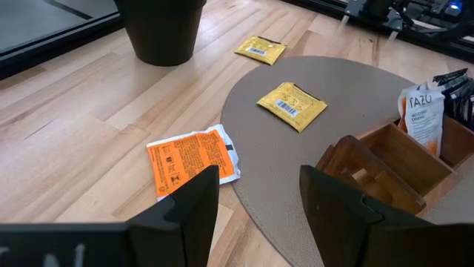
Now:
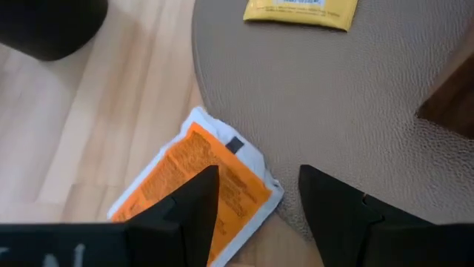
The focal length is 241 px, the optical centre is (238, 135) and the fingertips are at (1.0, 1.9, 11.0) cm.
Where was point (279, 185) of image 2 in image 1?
[239, 173]
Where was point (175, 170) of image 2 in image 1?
[196, 142]
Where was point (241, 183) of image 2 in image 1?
[223, 163]
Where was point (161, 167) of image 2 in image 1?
[189, 138]
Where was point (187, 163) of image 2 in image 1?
[203, 142]
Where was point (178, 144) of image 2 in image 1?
[203, 134]
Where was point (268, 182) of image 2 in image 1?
[235, 169]
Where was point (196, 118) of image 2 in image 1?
[217, 128]
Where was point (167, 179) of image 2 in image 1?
[191, 143]
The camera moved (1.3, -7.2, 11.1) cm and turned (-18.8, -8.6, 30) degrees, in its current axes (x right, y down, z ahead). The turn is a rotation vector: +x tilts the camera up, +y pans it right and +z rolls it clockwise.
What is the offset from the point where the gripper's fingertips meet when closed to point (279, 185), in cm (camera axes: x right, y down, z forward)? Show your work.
In image 1: (239, 173)
Lens distortion: small
Without the rotation = (239, 173) rotated by (18.8, 8.6, -30) degrees = (273, 81)
Shift in y = 81 - 185 = -104 px
Pixels from centre = 81 - 135 = -54 px
Depth = (focal length * move down - pixels from centre * move ahead) / shift = (241 * (-7.2) - (-54) * 11.1) / (-104) = (-1735.2 - (-599.4)) / (-104) = -1135.8 / (-104) = 10.9 cm
Right of the camera = (x - centre x) * depth / focal length = (279 - 238) * 10.9 / 241 = 1.9 cm
Down from the camera = (y - centre y) * depth / focal length = (185 - 135) * 10.9 / 241 = 2.3 cm
From the fingertips = (right, down, depth) - fingertips = (1.9, 2.3, 10.9) - (1.0, 1.9, 11.0) = (0.9, 0.4, -0.1) cm
Between the fingers? yes
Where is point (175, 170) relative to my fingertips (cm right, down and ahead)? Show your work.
In image 1: (196, 142)
Lens distortion: small
Without the rotation = (196, 142) rotated by (18.8, 8.6, -30) degrees = (219, 76)
Shift in y = 76 - 170 = -94 px
Pixels from centre = 76 - 135 = -59 px
Depth = (focal length * move down - pixels from centre * move ahead) / shift = (241 * (-7.2) - (-59) * 11.1) / (-94) = (-1735.2 - (-654.9)) / (-94) = -1080.3 / (-94) = 11.5 cm
Right of the camera = (x - centre x) * depth / focal length = (175 - 238) * 11.5 / 241 = -3.0 cm
Down from the camera = (y - centre y) * depth / focal length = (170 - 135) * 11.5 / 241 = 1.7 cm
From the fingertips = (right, down, depth) - fingertips = (-3.0, 1.7, 11.5) - (1.0, 1.9, 11.0) = (-4.0, -0.2, 0.5) cm
Between the fingers? maybe
